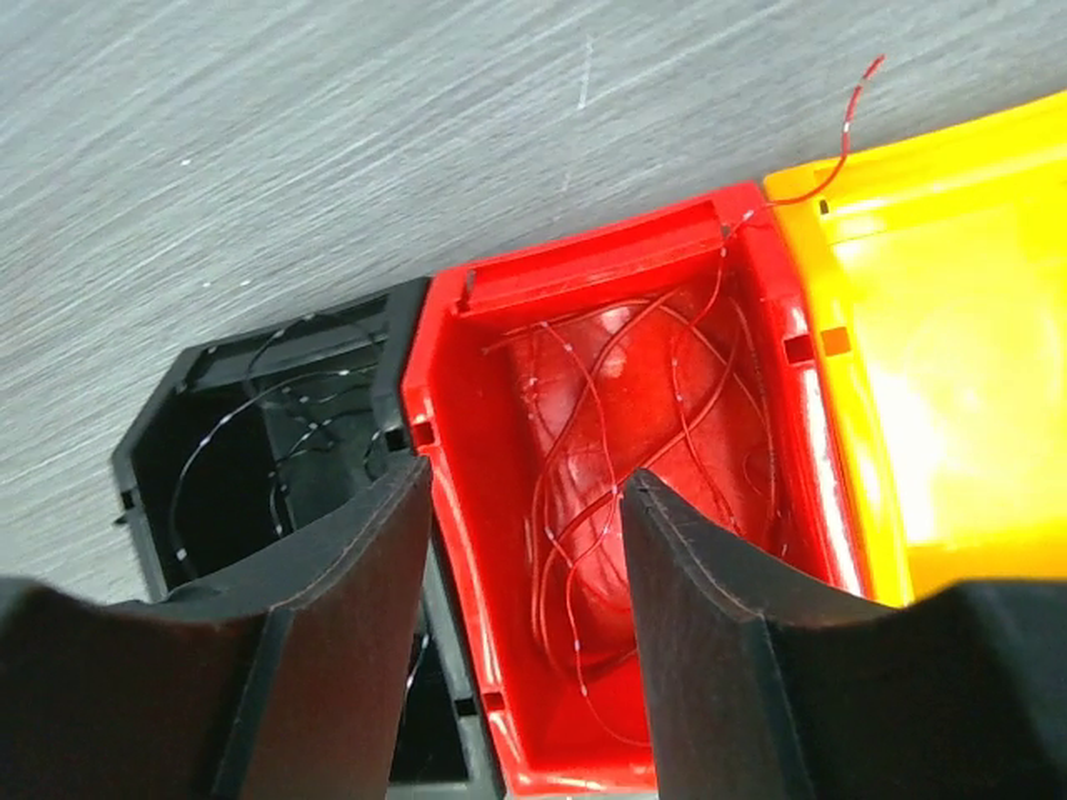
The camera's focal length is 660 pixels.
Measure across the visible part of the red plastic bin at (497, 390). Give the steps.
Actual size ≈ 11.7 cm
Opposite edges: (448, 550), (834, 451)
Apparent size = √((834 - 448)² + (550 - 451)²) = 398 px
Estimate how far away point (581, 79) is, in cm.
25.6
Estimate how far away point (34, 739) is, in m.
0.038
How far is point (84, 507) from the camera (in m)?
0.340
